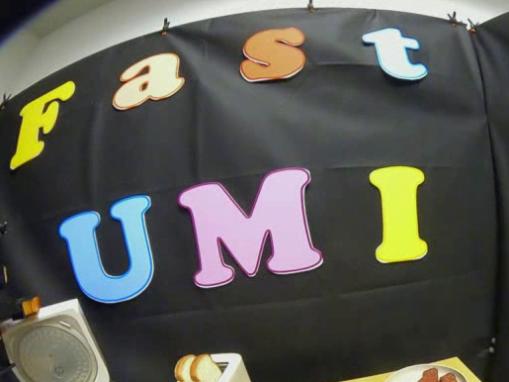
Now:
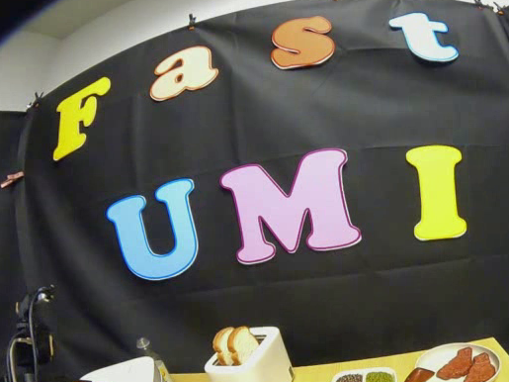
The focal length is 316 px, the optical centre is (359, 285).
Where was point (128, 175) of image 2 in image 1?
[84, 189]
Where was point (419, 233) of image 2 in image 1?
[380, 255]
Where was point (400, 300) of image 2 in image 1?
[361, 322]
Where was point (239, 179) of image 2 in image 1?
[198, 198]
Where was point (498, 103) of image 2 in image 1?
[462, 123]
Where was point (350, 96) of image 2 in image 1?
[315, 114]
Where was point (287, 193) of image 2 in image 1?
[247, 213]
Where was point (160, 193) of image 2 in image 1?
[115, 210]
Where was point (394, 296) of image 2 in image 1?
[355, 318]
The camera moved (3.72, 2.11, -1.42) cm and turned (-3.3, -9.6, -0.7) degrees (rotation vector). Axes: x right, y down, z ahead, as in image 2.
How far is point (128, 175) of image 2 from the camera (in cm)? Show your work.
In image 1: (84, 189)
Lens distortion: too large to triangulate
Depth ≈ 75.9 cm
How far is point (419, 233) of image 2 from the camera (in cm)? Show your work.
In image 1: (380, 255)
Lens distortion: too large to triangulate
Depth ≈ 88.3 cm
